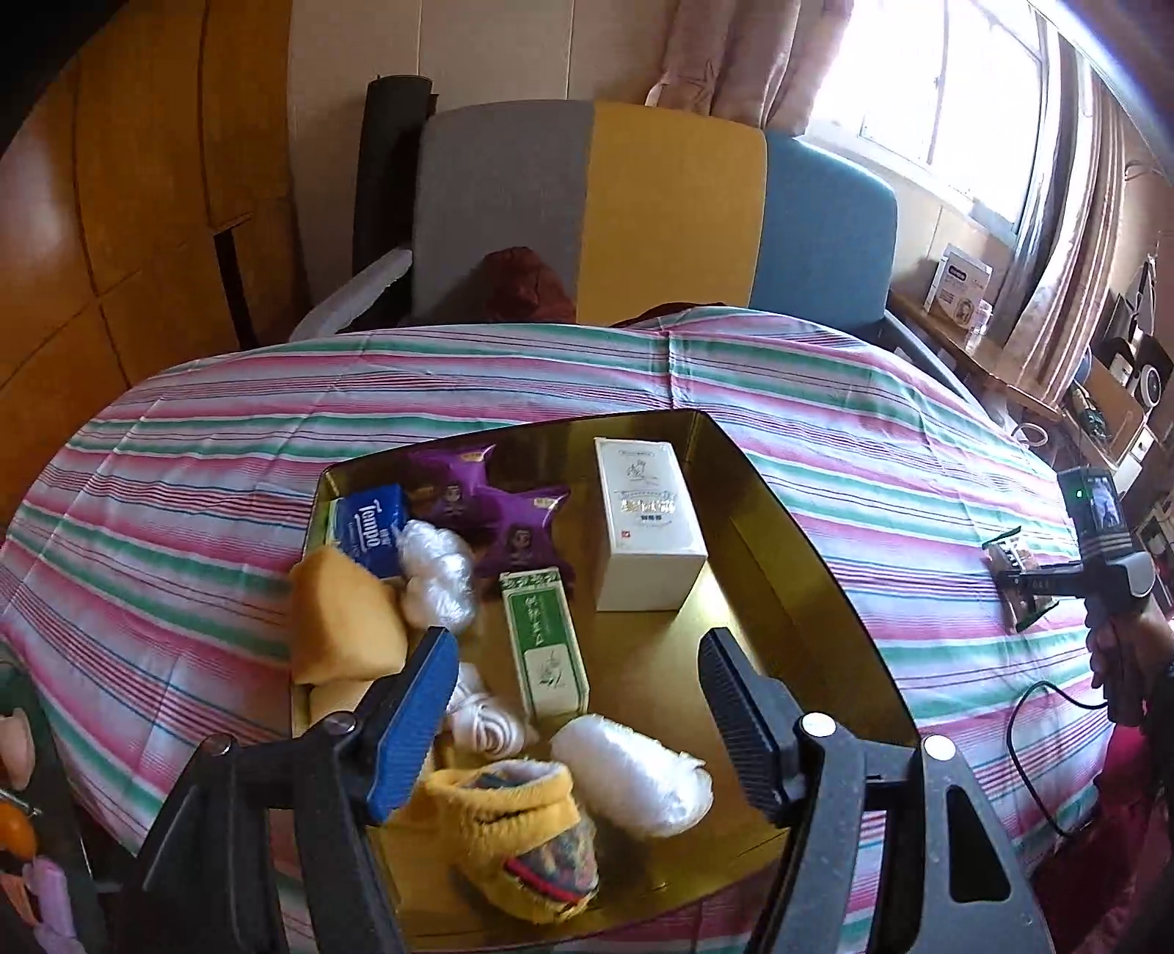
Between the green box @ (x=547, y=643) and the yellow sock @ (x=513, y=829), the distance is 0.09 metres.
Measured point to point, the gold tray @ (x=793, y=587) and the blue Tempo tissue pack @ (x=370, y=529) are 0.26 metres apart.
From the image, the width of the white box @ (x=650, y=525) is estimated at 0.05 metres.
The span of the white box @ (x=650, y=525) along its longest direction is 0.11 metres.
Out of the yellow sock @ (x=513, y=829) and the white box @ (x=650, y=525), closest to the camera is the yellow sock.
